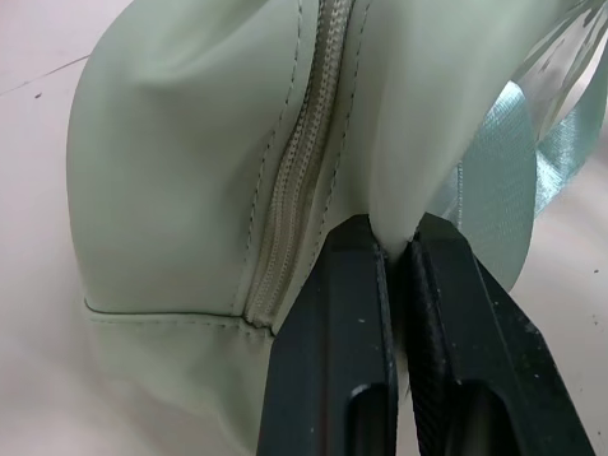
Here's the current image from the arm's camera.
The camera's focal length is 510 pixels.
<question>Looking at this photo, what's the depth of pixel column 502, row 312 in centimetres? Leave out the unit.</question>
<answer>6.5</answer>
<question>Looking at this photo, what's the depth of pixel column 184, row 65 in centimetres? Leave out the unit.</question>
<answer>9.2</answer>
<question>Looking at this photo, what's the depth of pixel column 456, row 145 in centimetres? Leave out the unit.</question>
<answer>7.8</answer>
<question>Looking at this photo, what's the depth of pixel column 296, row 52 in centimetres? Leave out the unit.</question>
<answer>9.0</answer>
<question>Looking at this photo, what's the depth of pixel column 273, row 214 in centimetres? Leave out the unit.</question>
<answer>10.7</answer>
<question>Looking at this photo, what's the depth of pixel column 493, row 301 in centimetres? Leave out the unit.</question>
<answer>6.6</answer>
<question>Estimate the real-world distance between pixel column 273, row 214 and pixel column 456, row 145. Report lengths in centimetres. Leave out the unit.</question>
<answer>4.3</answer>
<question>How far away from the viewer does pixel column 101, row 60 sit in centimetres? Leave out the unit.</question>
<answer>9.8</answer>
